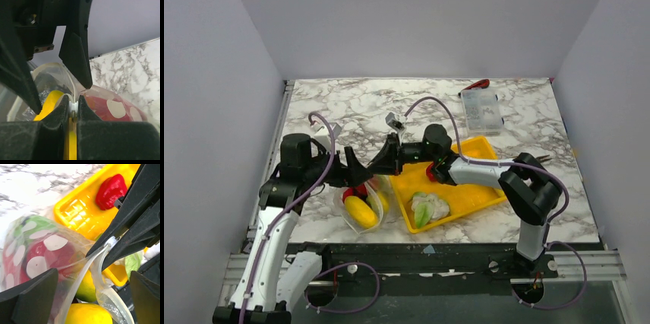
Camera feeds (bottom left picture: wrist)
sideways move to the zipper seen at column 109, row 243 ... 1.7 centimeters right
fingertips to the zipper seen at column 109, row 243 along approach axis ... 1.8 centimeters
